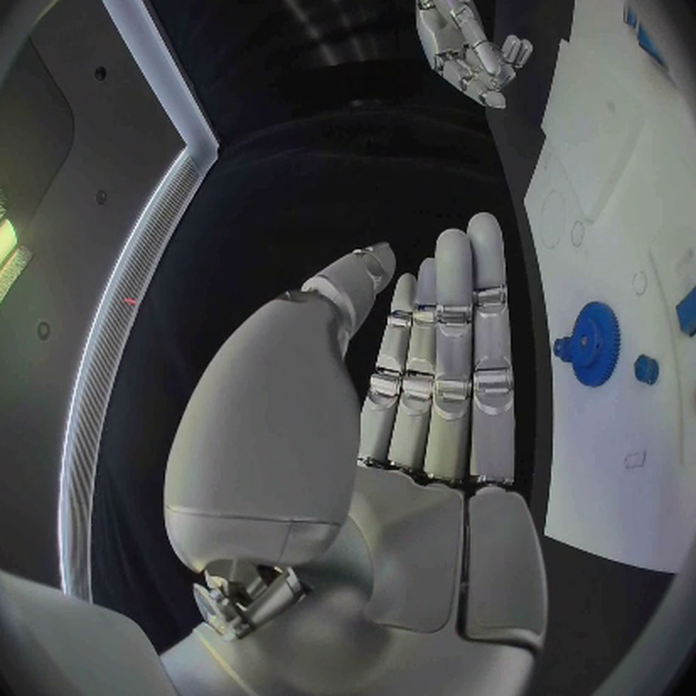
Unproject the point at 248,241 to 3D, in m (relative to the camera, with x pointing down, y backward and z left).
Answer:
(-0.324, -0.780, 0.381)

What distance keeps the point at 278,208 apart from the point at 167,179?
101.6 centimetres

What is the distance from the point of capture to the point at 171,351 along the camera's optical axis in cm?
74.6

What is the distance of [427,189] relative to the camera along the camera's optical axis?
622mm

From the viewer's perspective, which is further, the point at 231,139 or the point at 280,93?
the point at 231,139

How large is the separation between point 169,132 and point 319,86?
1.081m

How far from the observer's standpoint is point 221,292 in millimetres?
746

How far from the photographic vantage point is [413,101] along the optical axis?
2.574 ft

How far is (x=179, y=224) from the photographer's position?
1.063 meters

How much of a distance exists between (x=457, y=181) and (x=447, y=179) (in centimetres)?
3.3

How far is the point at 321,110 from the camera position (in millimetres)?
966

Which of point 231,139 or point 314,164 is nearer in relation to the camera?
point 314,164

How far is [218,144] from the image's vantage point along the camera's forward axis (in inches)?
47.81

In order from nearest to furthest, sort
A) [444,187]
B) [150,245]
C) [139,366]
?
[444,187], [139,366], [150,245]

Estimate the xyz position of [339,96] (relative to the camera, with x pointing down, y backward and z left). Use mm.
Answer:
(-1034, -887, 37)

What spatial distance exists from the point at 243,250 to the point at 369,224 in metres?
0.484

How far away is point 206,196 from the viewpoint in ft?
3.442

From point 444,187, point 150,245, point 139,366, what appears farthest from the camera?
point 150,245

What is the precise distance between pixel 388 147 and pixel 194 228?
3.313 feet

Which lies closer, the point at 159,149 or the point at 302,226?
the point at 302,226

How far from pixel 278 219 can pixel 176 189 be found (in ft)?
3.262

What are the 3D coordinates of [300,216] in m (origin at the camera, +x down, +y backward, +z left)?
(-0.371, -0.736, 0.166)

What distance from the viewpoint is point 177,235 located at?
1.027m
